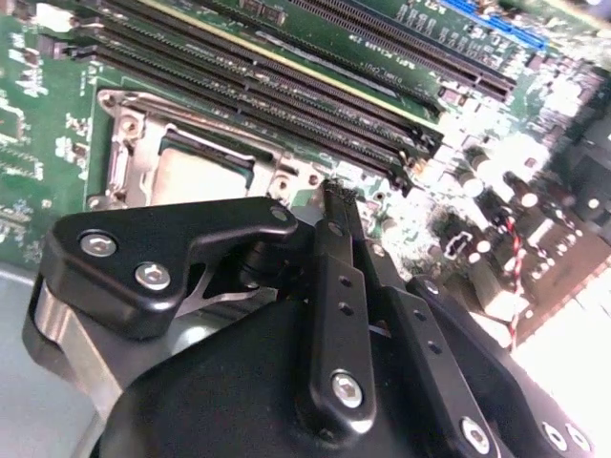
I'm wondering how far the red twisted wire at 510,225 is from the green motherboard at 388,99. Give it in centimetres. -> 8
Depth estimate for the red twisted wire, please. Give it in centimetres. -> 16
